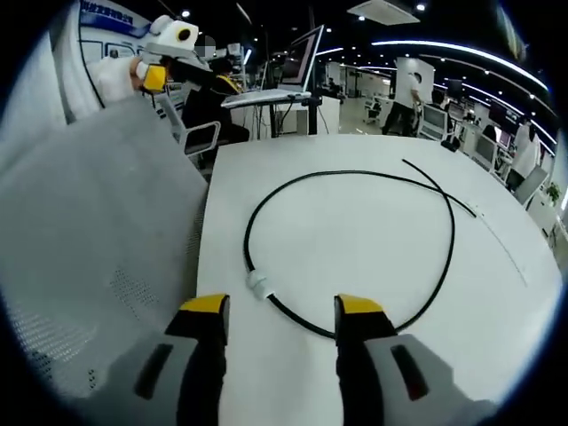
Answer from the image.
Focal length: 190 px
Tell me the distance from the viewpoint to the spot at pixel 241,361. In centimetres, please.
12.9 centimetres

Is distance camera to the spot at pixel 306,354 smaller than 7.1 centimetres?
no

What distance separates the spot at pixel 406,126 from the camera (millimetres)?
2762 millimetres

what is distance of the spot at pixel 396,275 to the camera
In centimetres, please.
19.1 centimetres

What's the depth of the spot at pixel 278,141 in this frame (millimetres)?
544 millimetres

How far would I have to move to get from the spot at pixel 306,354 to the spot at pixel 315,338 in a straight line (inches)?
0.7 inches

